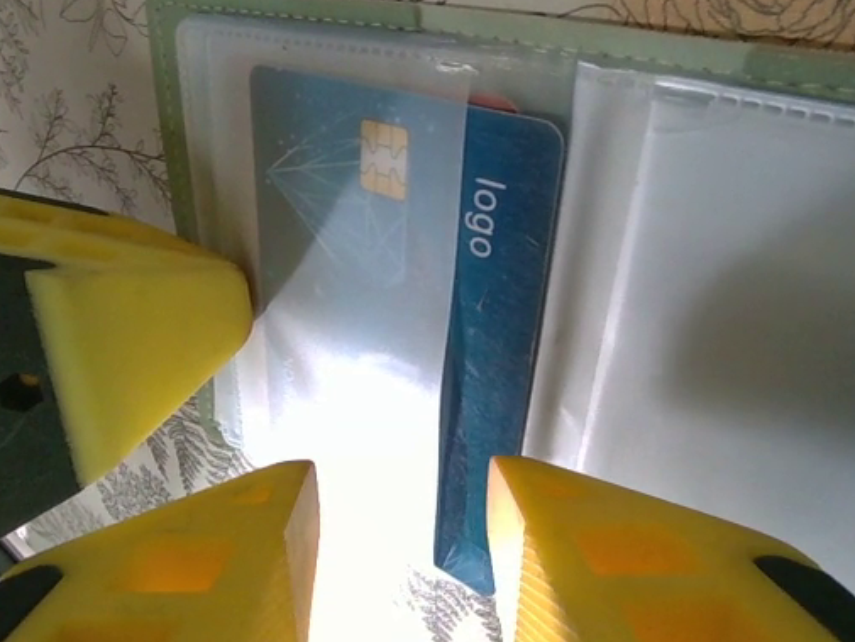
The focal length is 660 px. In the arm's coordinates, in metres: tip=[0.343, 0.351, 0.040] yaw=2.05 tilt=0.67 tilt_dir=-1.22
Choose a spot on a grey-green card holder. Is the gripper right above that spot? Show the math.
Grey-green card holder: at (527, 31)
Spot straight below the gripper: (485, 414)
Gap right in the picture ≈ 0.004 m
Gap up in the picture ≈ 0.061 m
Picture right, in the arm's axes = (cos(yaw), sin(yaw)) = (cos(2.05), sin(2.05)) = (-0.461, 0.887)
Picture up, in the arm's axes = (-sin(yaw), cos(yaw)) = (-0.887, -0.461)
Move = gap right × picture right + gap up × picture up = 0.004 × (-0.461, 0.887) + 0.061 × (-0.887, -0.461) = (-0.056, -0.025) m
Goal = tip + move = (0.343, 0.351) + (-0.056, -0.025) = (0.287, 0.326) m
Distance to move = √((-0.056)² + (-0.025)²) = 0.061 m
Lined up (within 0.02 m)? 0.061 ≥ 0.02, so no
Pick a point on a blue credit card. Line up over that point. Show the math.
Blue credit card: at (501, 307)
Spot straight below the gripper: (485, 414)
Gap right in the picture ≈ 0.002 m
Gap up in the picture ≈ 0.021 m
Picture right, in the arm's axes = (cos(yaw), sin(yaw)) = (cos(2.05), sin(2.05)) = (-0.461, 0.887)
Picture up, in the arm's axes = (-sin(yaw), cos(yaw)) = (-0.887, -0.461)
Move = gap right × picture right + gap up × picture up = 0.002 × (-0.461, 0.887) + 0.021 × (-0.887, -0.461) = (-0.020, -0.008) m
Goal = tip + move = (0.343, 0.351) + (-0.020, -0.008) = (0.323, 0.343) m
Distance to move = √((-0.020)² + (-0.008)²) = 0.022 m
Lined up before the move (within 0.02 m)? 0.022 ≥ 0.02, so no
